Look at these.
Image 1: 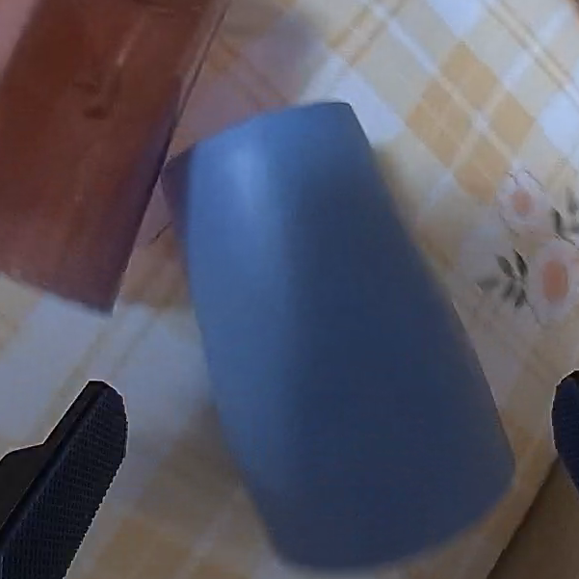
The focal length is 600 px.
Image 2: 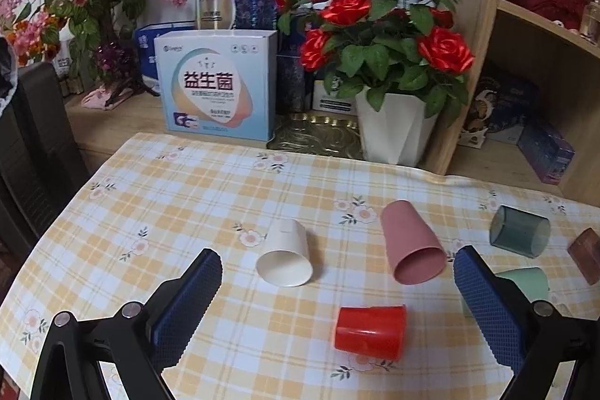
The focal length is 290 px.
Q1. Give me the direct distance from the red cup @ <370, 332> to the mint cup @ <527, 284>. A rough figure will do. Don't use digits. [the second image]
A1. eight inches

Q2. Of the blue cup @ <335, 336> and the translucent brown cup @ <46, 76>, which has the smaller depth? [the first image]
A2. the translucent brown cup

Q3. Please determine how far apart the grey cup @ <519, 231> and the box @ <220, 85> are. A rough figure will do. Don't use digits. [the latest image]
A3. twenty-four inches

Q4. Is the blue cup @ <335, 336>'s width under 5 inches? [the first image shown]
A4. yes

